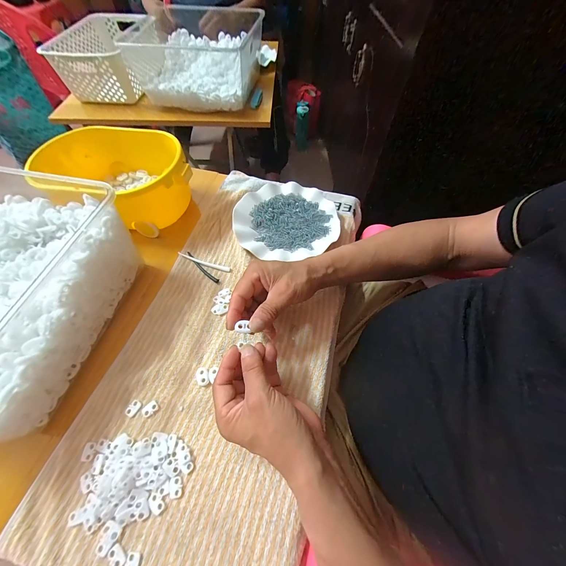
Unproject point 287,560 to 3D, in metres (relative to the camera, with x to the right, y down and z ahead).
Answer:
(0.005, 0.270, 0.236)

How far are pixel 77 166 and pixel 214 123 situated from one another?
1.136 feet

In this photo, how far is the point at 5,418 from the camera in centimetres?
23.7

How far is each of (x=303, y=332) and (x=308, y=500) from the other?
0.602ft

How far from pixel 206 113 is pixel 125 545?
0.830 m

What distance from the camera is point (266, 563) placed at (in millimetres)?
235

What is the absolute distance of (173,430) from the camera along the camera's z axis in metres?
0.289

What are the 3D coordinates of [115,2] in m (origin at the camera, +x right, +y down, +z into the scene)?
(-0.867, -1.453, 1.260)

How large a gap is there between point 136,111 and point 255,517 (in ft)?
3.046

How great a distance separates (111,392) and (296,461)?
0.255m

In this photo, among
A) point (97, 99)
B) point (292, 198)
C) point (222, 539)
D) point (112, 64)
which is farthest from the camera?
point (97, 99)

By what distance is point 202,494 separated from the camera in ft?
0.855

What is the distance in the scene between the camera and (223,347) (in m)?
0.339

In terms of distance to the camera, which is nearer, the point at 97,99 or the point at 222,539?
the point at 222,539

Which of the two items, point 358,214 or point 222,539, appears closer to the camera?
point 222,539

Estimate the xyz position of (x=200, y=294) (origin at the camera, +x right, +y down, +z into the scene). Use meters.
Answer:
(-0.129, 0.017, 0.379)

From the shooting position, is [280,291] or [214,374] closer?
[280,291]

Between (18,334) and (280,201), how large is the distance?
0.401 meters

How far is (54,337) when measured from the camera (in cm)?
27.0

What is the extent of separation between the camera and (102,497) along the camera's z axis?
25.4 cm

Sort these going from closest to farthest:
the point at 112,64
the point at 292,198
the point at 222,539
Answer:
the point at 222,539 → the point at 292,198 → the point at 112,64

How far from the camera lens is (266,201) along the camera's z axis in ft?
1.509

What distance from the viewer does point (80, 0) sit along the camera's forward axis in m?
1.420
